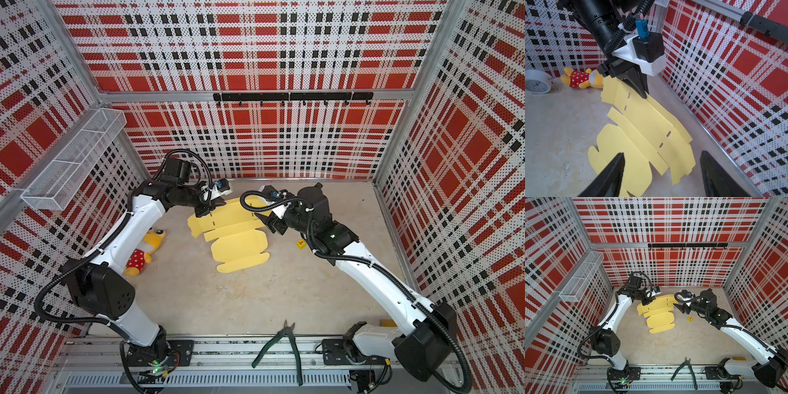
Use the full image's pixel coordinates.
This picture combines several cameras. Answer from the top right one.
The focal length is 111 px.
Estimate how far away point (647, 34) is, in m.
0.135
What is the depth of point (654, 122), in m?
0.279
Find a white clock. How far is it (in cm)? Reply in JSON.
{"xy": [536, 81], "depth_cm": 41.8}
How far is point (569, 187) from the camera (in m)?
0.303
